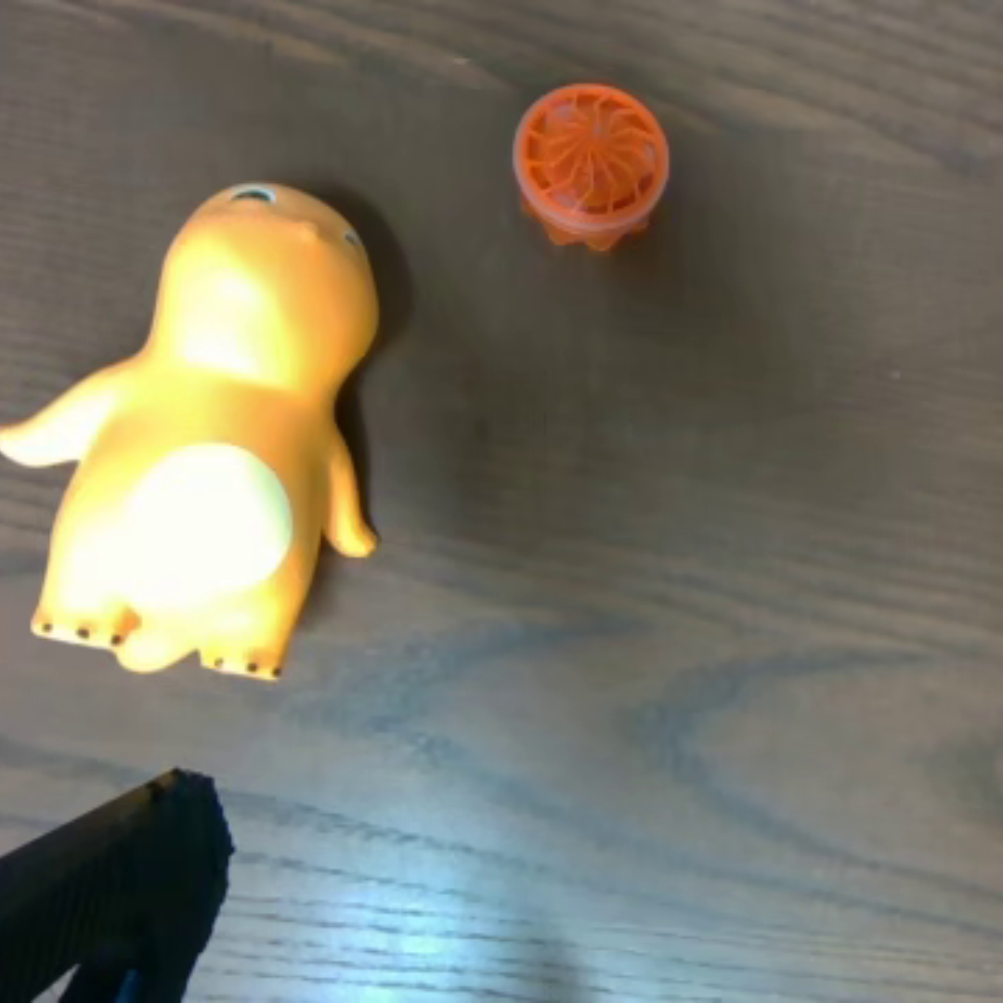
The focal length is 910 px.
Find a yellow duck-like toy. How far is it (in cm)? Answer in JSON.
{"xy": [215, 488], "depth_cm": 23.1}
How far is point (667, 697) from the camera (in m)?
0.302
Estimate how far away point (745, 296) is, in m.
0.324
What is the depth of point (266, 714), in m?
0.285
